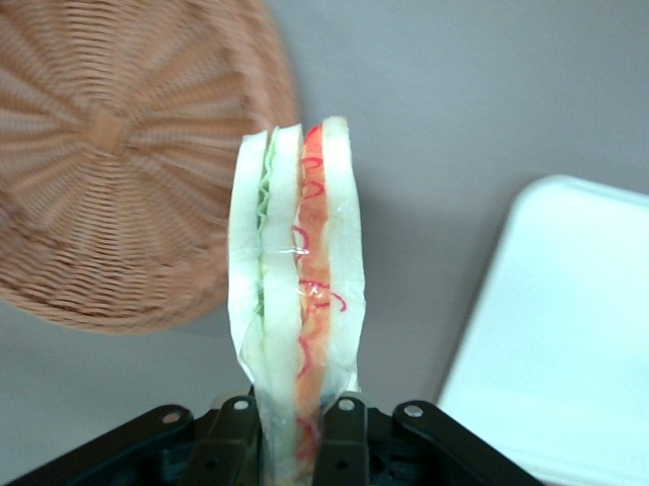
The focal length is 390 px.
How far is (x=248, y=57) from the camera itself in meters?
0.256

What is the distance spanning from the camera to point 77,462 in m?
0.093

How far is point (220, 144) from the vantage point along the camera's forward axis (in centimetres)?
29.2

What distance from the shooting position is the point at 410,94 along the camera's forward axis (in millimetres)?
288

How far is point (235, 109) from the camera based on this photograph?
28.5 centimetres

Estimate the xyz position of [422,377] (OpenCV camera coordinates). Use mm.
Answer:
(86, 116, 354)

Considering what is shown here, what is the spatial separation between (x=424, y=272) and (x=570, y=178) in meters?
0.130

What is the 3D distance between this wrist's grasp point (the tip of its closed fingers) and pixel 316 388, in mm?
46

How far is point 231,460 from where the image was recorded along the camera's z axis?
8.9 centimetres

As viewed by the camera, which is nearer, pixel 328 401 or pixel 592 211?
pixel 328 401

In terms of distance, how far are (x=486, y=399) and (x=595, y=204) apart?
0.623 feet

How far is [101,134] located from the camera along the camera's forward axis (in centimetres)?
29.7

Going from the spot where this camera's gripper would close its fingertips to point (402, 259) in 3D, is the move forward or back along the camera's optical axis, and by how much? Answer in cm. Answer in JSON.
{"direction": "forward", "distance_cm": 16.1}

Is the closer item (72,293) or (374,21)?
(374,21)

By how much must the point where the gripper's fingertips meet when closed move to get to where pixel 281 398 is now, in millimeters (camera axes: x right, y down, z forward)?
(-2, -7, -46)

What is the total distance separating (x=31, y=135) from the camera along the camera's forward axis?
0.991ft

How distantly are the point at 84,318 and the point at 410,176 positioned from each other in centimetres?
27.1

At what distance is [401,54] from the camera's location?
0.921 ft

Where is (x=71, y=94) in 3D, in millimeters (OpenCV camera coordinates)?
(-191, -115, 291)

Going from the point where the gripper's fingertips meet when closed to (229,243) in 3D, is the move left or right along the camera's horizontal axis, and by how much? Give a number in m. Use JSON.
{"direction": "left", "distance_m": 0.024}

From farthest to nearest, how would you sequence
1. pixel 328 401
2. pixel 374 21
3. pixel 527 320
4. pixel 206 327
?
pixel 206 327 > pixel 527 320 > pixel 374 21 > pixel 328 401

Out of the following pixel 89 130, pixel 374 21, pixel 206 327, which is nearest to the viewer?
pixel 374 21

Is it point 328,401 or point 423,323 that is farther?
point 423,323

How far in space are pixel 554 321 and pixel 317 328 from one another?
0.929 feet

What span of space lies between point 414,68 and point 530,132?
99 mm

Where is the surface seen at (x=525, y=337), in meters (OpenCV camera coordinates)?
(0.170, 0.076, 0.334)

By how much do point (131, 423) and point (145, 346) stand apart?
284 millimetres
